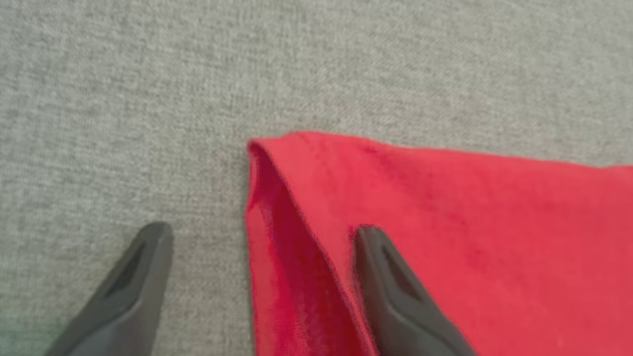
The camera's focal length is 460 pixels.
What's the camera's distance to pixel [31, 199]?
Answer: About 8.5cm from the camera.
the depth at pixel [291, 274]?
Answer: Maybe 10.1cm.
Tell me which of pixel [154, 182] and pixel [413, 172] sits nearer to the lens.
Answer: Should be pixel [154, 182].
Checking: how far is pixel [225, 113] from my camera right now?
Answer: It's about 10.8cm away.
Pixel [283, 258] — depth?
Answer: Around 10.2cm.
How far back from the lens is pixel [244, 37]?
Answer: Roughly 11.6cm from the viewpoint.
